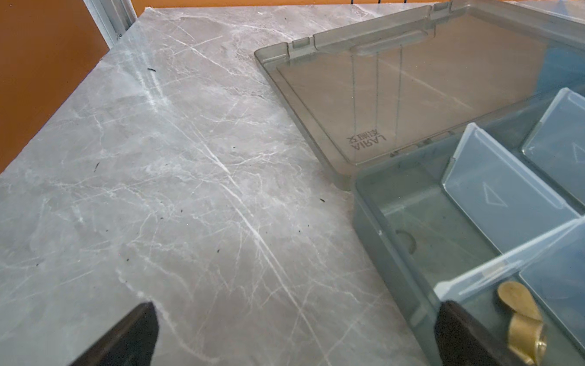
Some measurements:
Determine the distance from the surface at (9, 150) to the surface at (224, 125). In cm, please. Approximately 19.1cm
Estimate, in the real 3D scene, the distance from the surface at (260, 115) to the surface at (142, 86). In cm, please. Approximately 13.7cm
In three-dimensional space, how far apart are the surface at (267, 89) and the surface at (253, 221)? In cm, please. Approximately 13.9cm
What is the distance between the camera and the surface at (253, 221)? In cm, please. Approximately 20.1cm
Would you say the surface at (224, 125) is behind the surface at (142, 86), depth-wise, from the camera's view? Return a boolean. False
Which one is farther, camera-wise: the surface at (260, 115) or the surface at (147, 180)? The surface at (260, 115)
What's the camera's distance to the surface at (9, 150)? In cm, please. Approximately 26.0cm
